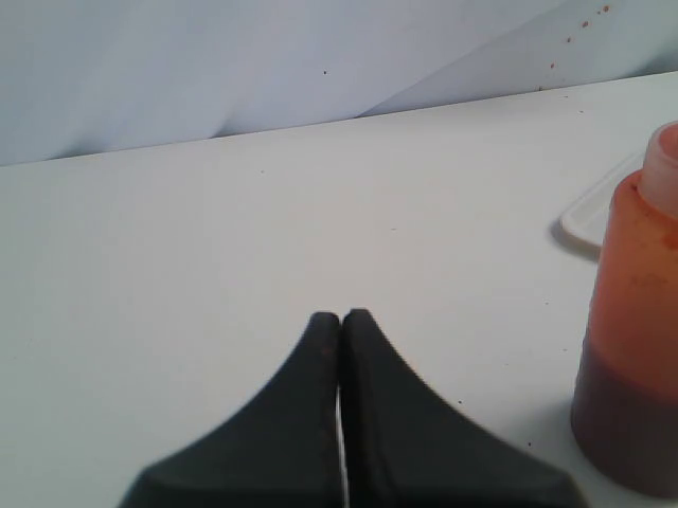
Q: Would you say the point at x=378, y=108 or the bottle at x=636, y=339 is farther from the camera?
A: The point at x=378, y=108.
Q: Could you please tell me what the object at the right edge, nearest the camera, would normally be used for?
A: It looks like a container that would normally be used for holding a liquid or a sauce.
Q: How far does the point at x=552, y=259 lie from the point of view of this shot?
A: ~40.7cm.
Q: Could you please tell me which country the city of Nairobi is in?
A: Nairobi is in Kenya.
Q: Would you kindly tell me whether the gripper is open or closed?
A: It looks closed.
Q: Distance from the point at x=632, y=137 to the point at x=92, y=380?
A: ~55.2cm.
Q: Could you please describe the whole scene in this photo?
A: A mostly bare white surface fills the view, with dark gripper fingers at the bottom centre. On the right is a reddish-orange bottle-like container with a darker lower part, and a flat white object is partly visible behind it. The background is pale grey-white with a few small reddish spots at the upper right.
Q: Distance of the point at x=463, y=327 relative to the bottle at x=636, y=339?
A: ~15.1cm.
